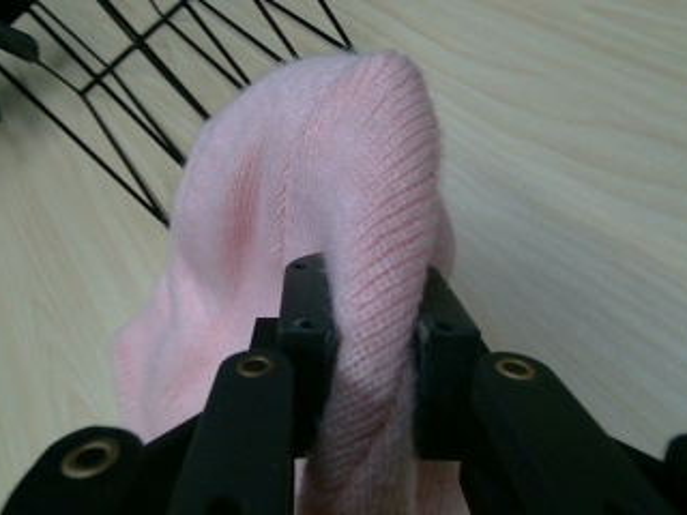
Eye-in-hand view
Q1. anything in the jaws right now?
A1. yes, a pink knit item

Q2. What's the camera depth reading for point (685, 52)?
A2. 23.3 centimeters.

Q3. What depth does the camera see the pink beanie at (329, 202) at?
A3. 9.0 centimeters.

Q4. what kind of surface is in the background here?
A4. pale wood-grain surface

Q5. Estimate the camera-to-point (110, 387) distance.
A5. 25.2 centimeters.

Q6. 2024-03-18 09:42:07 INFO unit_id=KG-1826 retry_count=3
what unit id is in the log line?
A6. KG-1826

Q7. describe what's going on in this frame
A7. A black two-jaw gripper has a piece of soft pink knit fabric pinched between its fingers. Behind it is a light wood-grain surface, with part of a black wire rack or basket at the top left.

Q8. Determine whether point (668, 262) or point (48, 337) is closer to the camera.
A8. Point (668, 262).

